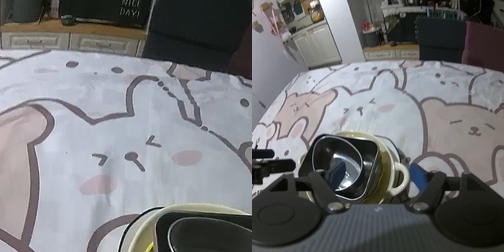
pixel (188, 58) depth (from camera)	1.275 m.
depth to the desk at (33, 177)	0.355 m.
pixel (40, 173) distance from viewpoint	0.361 m.
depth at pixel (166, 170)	0.395 m.
